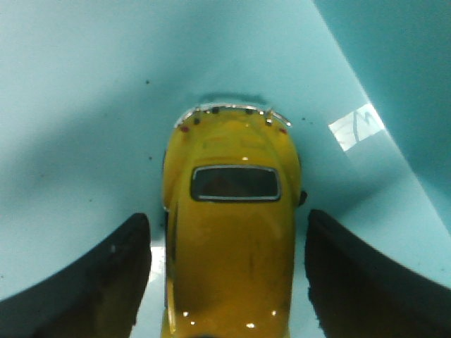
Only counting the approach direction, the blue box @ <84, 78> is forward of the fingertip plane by twenty-four millimetres.
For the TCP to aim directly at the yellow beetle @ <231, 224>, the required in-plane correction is two millimetres to the right and twenty millimetres up.
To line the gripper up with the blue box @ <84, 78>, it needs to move forty-seven millimetres to the left.
